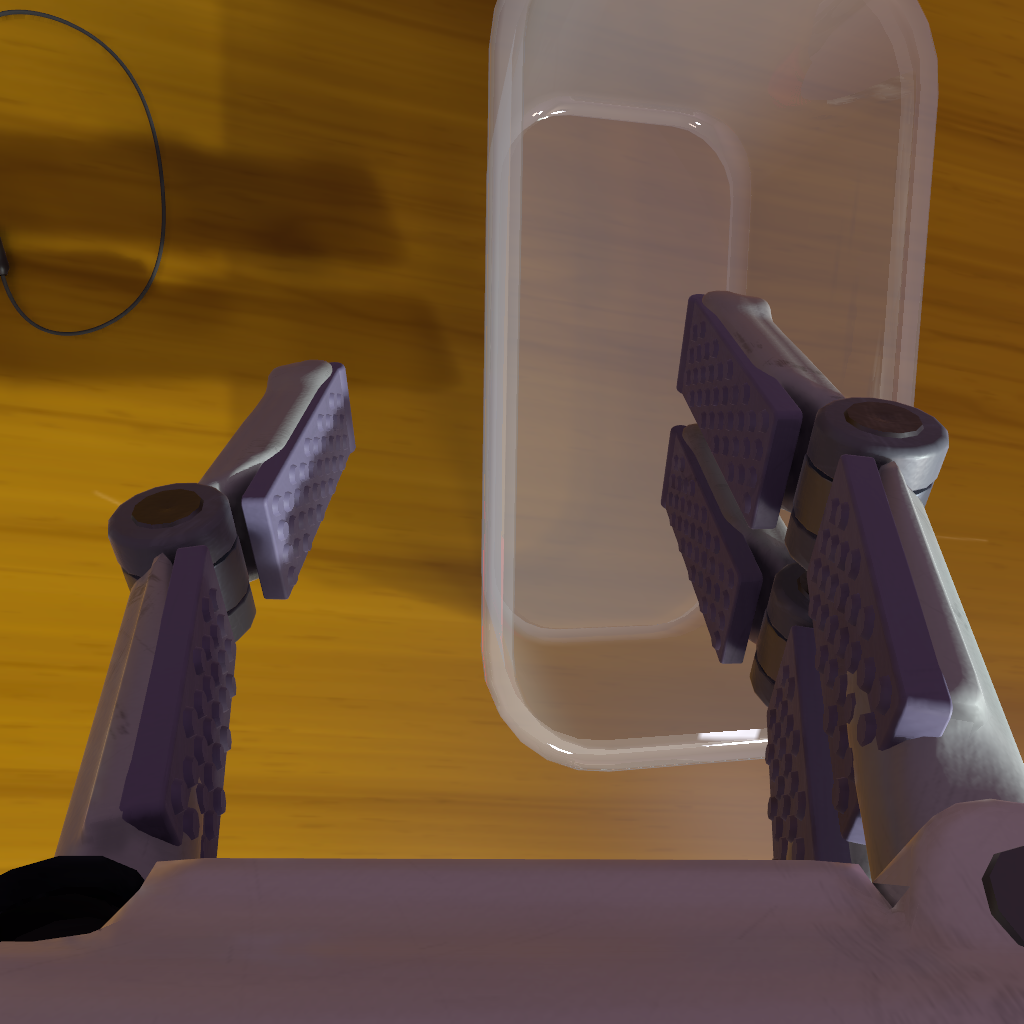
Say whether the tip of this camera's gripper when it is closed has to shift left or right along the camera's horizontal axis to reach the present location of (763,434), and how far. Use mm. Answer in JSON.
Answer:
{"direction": "right", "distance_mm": 33}

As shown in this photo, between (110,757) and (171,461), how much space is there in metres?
0.13

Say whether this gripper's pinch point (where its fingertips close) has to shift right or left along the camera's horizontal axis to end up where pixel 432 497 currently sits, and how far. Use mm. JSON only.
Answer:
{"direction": "left", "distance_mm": 21}

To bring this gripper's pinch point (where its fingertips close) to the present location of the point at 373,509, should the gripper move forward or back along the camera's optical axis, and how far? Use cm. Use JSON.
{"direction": "forward", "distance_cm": 6.3}

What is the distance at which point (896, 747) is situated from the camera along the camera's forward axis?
0.182 ft

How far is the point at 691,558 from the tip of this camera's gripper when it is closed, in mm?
38

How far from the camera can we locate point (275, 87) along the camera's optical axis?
0.18m

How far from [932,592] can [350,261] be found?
159mm

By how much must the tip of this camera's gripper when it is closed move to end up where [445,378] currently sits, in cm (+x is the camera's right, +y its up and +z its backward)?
(-1.7, 2.3, -6.3)

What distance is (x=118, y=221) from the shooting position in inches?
6.80

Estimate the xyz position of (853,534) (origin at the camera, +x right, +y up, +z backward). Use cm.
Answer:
(3.4, -0.2, -7.3)

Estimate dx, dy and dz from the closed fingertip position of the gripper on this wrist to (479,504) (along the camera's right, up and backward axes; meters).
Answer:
(-0.009, -0.010, -0.068)

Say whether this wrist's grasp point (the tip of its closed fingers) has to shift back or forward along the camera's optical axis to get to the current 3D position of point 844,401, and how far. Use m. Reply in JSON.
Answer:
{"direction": "back", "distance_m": 0.038}

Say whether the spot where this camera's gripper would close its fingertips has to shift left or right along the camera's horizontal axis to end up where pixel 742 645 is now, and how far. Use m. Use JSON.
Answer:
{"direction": "right", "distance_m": 0.036}

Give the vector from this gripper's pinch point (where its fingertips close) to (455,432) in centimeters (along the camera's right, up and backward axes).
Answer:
(-1.5, 0.9, -6.5)

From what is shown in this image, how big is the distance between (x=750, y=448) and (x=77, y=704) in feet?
0.57

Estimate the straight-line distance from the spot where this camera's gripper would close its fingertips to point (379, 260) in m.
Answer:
0.08

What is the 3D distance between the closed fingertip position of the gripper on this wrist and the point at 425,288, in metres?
0.08

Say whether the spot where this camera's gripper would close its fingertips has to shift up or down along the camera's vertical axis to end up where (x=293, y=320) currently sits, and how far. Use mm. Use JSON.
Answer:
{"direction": "up", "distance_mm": 36}

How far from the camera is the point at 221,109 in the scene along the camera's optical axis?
6.87 inches
